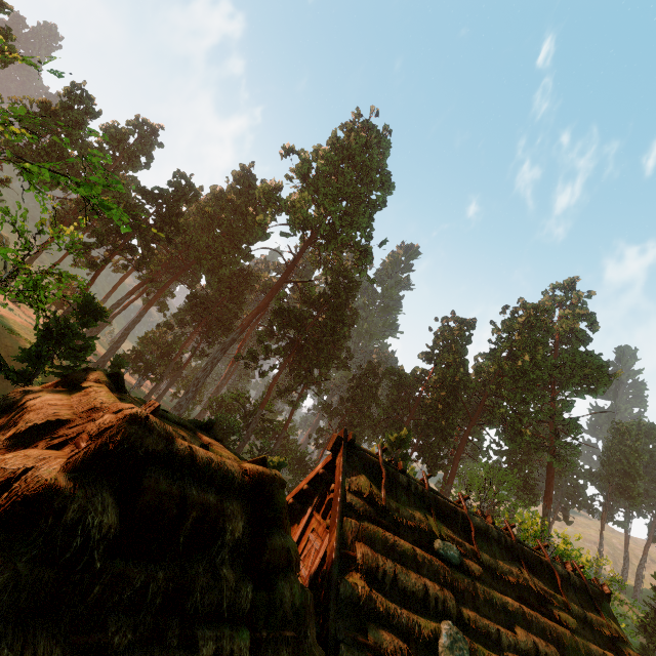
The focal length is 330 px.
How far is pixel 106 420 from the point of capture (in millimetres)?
3992

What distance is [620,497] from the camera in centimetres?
6116

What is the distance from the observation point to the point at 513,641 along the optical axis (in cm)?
853

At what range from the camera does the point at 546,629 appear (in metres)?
9.47

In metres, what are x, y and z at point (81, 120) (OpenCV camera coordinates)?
(-27.60, -23.24, 36.72)

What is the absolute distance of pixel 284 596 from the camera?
4.92 metres

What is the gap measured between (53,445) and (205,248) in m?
48.2

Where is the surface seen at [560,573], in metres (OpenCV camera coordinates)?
(8.41, 8.89, 11.88)

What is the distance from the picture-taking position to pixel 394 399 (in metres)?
56.7

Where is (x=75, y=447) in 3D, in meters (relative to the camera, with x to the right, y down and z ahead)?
(-2.95, 1.39, 3.83)

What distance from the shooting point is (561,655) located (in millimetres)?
9250

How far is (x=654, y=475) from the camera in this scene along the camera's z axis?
67.3 m

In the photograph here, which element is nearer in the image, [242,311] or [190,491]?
[190,491]

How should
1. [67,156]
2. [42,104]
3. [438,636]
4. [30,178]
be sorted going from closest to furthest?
[438,636] → [30,178] → [42,104] → [67,156]

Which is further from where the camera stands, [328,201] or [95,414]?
[328,201]

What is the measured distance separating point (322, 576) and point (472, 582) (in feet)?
15.3

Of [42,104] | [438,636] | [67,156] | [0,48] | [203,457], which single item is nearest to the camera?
[203,457]

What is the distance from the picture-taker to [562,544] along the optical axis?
16.2 m

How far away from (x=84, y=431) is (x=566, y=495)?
88719 millimetres

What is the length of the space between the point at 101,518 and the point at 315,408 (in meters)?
67.4

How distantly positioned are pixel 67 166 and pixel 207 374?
2883cm

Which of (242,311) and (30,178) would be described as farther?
(242,311)

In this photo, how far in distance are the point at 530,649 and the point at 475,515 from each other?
11.4 ft
